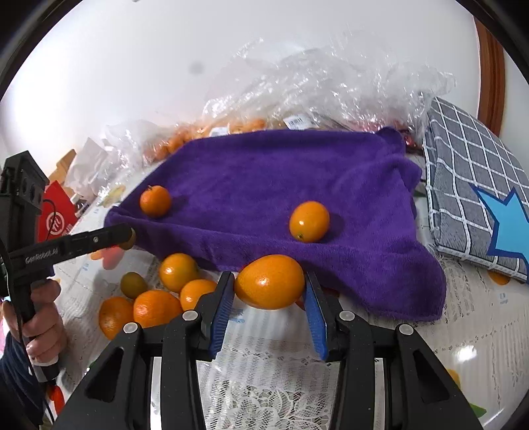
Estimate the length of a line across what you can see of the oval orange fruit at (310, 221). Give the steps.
Physical span ~ 3.3 cm
Opposite edges: (289, 221), (329, 221)
Span in pixels = 329 - 289 = 40 px
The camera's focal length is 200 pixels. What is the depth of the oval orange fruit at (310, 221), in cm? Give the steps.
Depth = focal length * physical span / span in pixels = 200 * 3.3 / 40 = 16.5 cm
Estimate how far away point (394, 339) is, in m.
0.062
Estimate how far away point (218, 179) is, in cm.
27.8
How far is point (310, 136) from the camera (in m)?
0.274
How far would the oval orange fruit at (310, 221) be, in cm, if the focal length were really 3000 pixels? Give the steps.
Depth = focal length * physical span / span in pixels = 3000 * 3.3 / 40 = 247.5 cm
